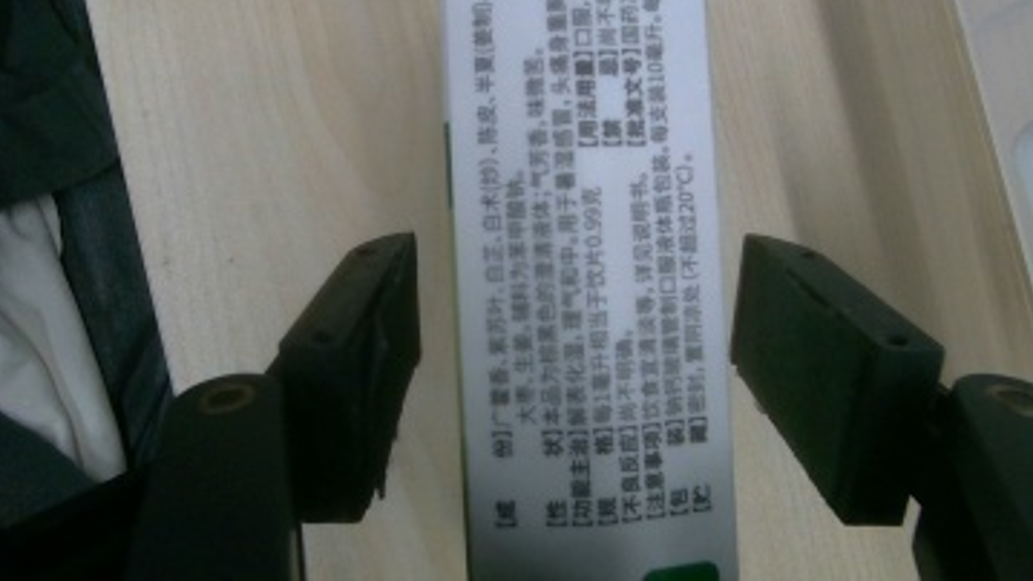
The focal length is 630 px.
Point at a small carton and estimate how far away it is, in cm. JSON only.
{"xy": [574, 222], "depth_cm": 6.4}
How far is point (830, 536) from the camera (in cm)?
16.1
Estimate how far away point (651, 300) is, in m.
0.064
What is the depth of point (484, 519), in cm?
6.3
